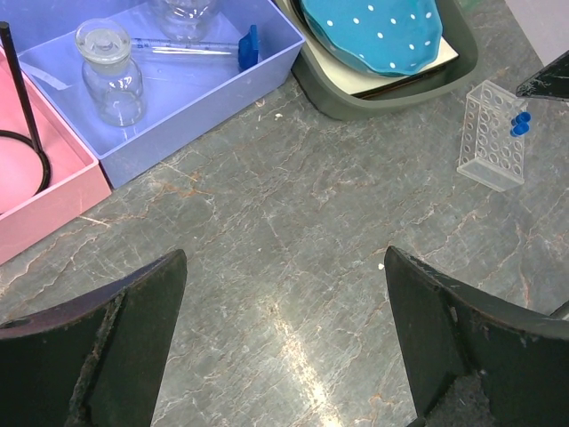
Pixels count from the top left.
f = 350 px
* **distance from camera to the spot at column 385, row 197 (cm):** 41
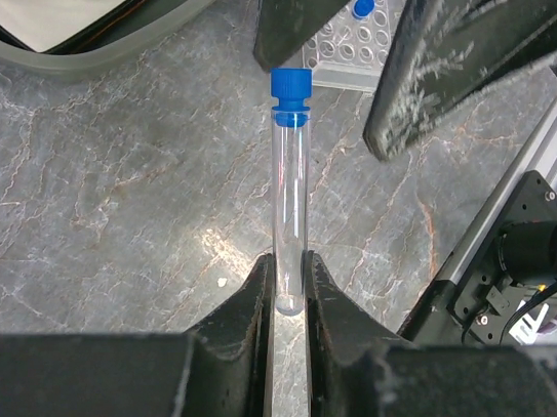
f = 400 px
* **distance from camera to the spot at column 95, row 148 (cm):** 29
